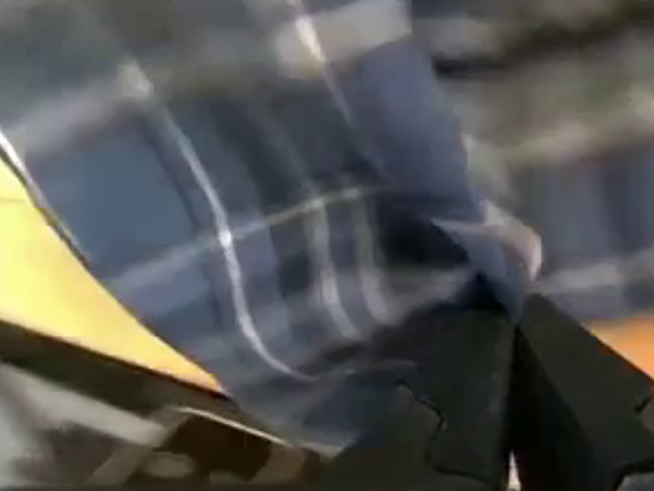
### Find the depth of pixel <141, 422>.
~24.9 centimeters

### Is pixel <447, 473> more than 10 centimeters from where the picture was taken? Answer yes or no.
no

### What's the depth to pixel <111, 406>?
~26.6 centimeters

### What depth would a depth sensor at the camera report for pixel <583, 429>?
~6.5 centimeters

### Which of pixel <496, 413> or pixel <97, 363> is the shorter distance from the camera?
pixel <496, 413>

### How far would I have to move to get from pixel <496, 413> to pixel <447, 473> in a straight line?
~1.2 centimeters

